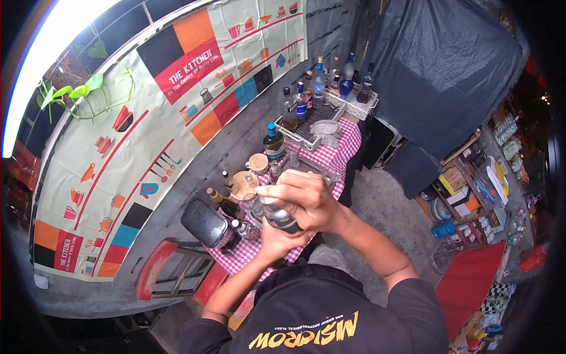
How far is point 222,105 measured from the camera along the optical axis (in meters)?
0.60

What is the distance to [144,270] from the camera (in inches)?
22.52

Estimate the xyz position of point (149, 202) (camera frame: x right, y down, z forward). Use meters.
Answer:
(-0.473, 0.112, 0.513)

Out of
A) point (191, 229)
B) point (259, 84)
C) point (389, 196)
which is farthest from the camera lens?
point (389, 196)

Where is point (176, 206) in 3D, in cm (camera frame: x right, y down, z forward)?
(-44.8, 15.0, 66.6)

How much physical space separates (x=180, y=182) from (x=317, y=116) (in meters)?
0.85

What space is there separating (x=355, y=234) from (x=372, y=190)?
1.53 meters

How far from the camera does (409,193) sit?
1569 mm

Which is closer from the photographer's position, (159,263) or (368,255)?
(368,255)

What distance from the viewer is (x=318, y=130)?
899 millimetres

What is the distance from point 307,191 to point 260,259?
203 millimetres

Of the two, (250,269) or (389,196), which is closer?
(250,269)

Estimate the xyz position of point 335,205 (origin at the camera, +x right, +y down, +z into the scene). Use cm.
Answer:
(9.3, 5.9, 30.0)

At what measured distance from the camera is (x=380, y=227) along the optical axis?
59.52 inches

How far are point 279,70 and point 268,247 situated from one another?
0.73m

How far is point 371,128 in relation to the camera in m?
1.35

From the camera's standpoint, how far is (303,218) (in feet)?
0.90

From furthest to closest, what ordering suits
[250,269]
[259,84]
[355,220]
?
1. [259,84]
2. [250,269]
3. [355,220]

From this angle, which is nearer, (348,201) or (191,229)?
(191,229)

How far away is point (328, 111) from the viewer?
1.10 m

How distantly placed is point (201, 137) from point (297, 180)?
1.583ft

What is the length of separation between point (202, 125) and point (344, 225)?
54.1 cm

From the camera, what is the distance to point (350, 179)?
1716 millimetres
